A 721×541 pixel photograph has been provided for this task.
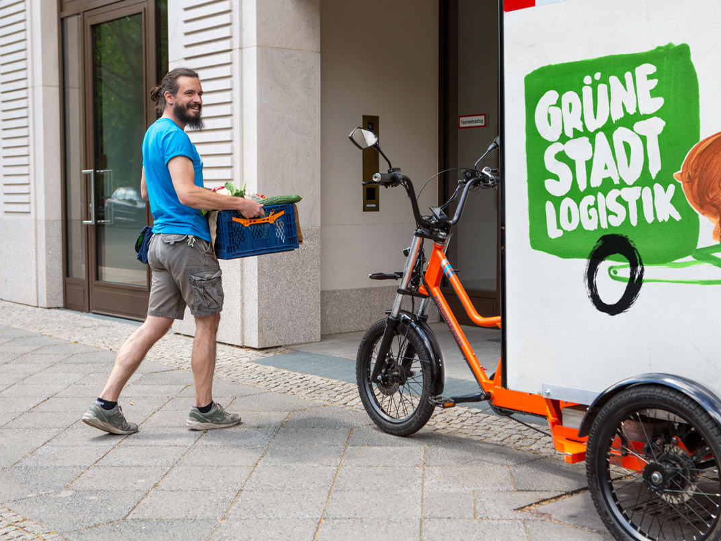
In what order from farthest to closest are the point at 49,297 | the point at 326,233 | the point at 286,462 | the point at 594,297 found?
the point at 49,297 > the point at 326,233 > the point at 286,462 > the point at 594,297

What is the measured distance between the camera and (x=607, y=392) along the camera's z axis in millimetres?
3316

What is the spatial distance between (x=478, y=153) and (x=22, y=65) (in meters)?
5.61

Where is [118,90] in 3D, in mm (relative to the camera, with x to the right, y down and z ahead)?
(-2590, -1921, 9329)

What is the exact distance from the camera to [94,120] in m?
9.64

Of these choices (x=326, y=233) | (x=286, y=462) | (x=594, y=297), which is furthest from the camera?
(x=326, y=233)

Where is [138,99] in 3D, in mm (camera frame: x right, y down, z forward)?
(-2299, -1771, 9010)

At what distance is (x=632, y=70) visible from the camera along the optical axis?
3.30 m

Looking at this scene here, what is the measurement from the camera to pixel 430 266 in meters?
4.70

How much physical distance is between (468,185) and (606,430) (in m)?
1.61

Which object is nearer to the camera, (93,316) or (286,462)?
(286,462)

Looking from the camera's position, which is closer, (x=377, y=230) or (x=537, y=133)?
(x=537, y=133)

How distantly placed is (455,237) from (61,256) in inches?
186

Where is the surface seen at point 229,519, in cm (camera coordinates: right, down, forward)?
(-55, 104, 366)

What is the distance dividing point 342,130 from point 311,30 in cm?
105

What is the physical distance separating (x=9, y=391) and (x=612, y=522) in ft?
14.2

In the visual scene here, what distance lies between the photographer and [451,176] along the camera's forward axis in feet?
29.4

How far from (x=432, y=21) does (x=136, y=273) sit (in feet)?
13.1

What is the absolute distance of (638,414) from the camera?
3.29 meters

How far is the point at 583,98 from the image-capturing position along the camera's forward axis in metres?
3.47

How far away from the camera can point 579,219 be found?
353cm

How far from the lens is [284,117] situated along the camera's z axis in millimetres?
7391
